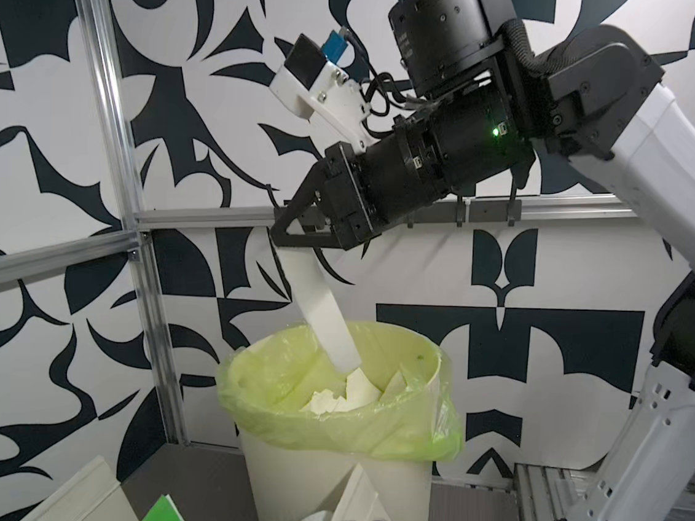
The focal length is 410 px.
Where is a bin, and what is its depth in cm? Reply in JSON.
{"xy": [302, 449], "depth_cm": 41.3}
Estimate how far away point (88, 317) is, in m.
0.74
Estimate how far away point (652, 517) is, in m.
0.38
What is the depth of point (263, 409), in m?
0.41
